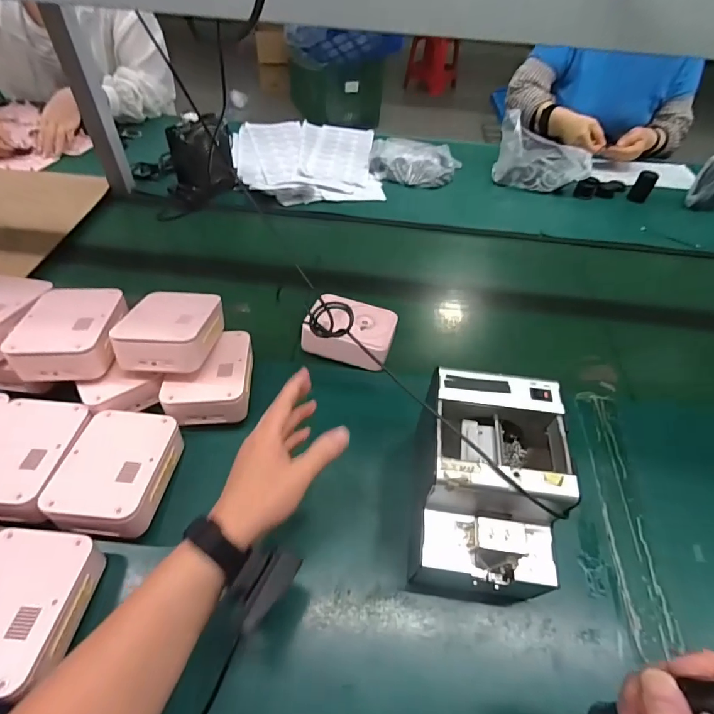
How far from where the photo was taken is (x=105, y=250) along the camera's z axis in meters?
0.824

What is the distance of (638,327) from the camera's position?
1.051 m

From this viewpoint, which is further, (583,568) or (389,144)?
(389,144)

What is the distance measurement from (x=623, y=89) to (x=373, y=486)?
48.96 inches

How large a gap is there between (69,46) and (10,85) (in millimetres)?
679

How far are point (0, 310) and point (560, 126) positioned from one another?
119.1 cm

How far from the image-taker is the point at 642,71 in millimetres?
1076

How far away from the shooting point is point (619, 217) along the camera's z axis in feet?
3.066

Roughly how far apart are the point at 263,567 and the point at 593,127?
3.806 ft

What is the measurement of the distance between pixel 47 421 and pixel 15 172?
2.411 feet

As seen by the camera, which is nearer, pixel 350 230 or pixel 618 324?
pixel 350 230

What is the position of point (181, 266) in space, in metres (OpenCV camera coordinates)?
(-0.379, -0.195, 0.921)

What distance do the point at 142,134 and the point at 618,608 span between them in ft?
4.361

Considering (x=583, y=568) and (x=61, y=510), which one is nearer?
(x=61, y=510)

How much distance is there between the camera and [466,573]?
388 mm

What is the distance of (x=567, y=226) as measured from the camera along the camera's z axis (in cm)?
95.2

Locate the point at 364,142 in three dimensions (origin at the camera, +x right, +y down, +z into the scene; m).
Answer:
(0.019, -0.556, 1.106)

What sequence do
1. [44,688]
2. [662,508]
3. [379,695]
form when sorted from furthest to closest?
1. [662,508]
2. [379,695]
3. [44,688]

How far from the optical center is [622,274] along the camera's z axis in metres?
1.060

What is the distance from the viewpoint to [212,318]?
0.544 metres

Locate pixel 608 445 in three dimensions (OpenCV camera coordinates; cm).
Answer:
(32.7, 11.5, 55.3)

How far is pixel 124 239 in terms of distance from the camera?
855mm

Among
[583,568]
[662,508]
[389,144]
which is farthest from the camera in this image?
[389,144]
